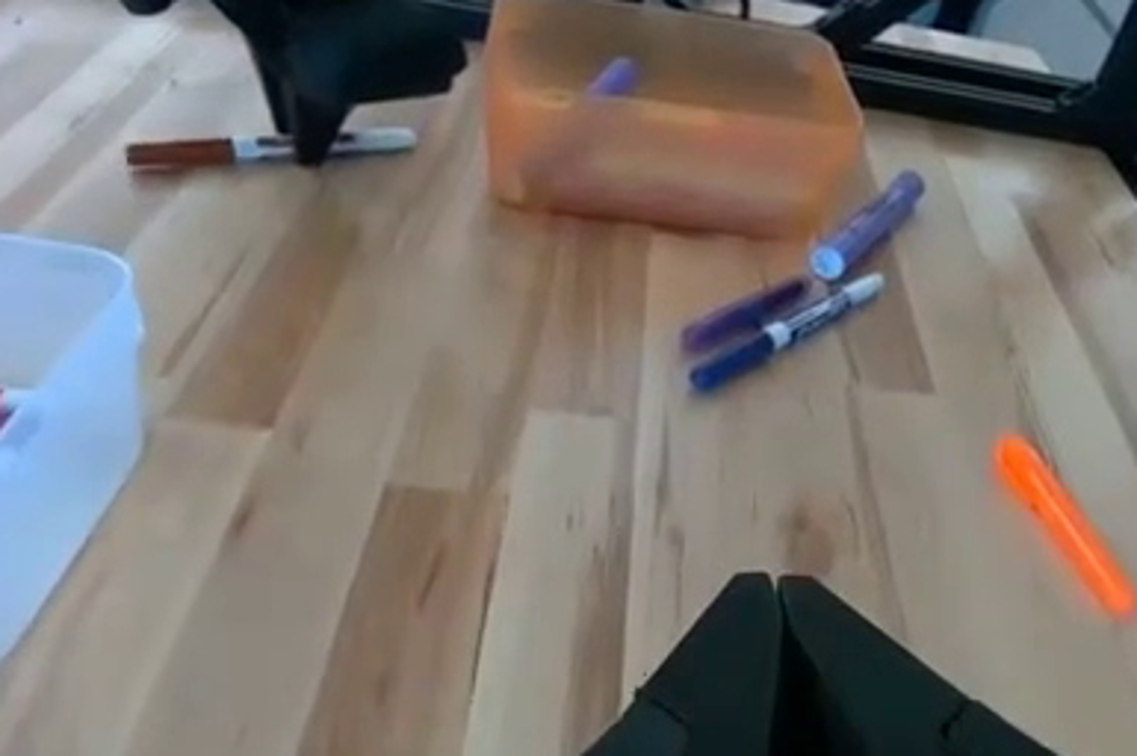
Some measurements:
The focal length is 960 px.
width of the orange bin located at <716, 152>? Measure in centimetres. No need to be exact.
18 cm or so.
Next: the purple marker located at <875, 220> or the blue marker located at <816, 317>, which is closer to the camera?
The blue marker is closer.
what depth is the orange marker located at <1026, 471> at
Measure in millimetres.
About 390 mm from the camera.
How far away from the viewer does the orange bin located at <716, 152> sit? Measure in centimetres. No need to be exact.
Approximately 47 cm.
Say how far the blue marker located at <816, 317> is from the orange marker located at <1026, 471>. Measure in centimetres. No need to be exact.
I'd say 12 cm.
